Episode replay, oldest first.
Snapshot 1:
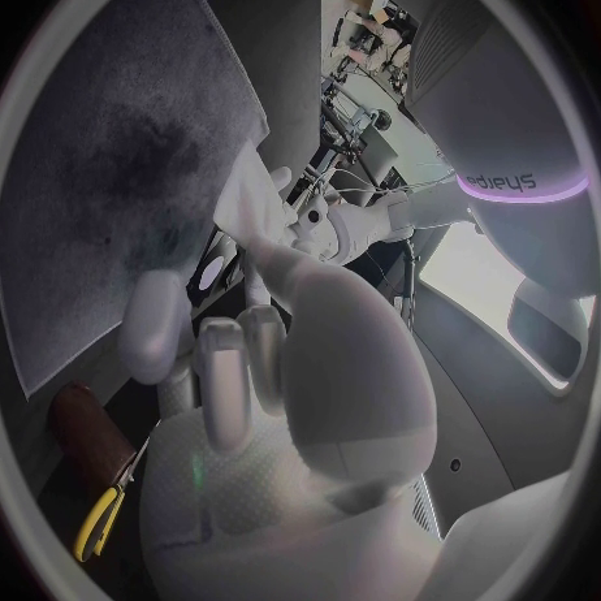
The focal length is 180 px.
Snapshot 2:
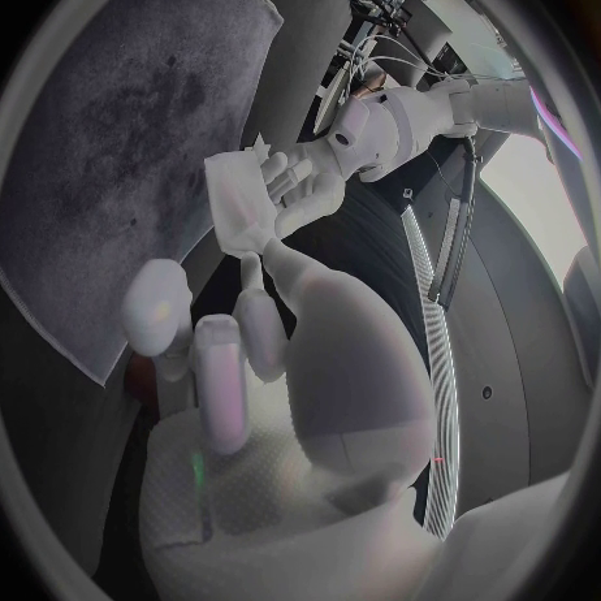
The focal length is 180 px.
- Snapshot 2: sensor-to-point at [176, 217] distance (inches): 7
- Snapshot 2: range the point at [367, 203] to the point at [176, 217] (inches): 85
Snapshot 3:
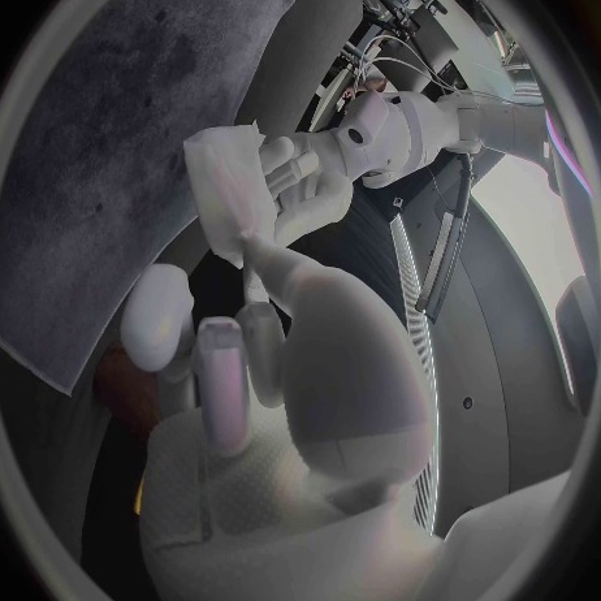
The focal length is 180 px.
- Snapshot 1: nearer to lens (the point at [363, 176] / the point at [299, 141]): point at [299, 141]
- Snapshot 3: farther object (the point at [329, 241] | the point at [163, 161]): point at [329, 241]
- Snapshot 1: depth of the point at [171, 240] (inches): 8
